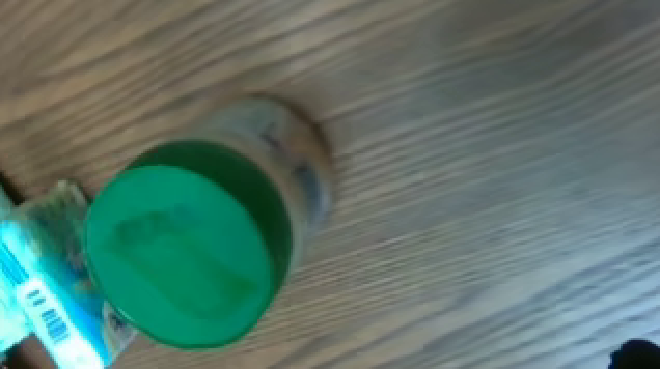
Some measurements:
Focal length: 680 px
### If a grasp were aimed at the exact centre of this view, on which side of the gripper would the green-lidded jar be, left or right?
left

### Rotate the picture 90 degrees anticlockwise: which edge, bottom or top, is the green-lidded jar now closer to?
bottom

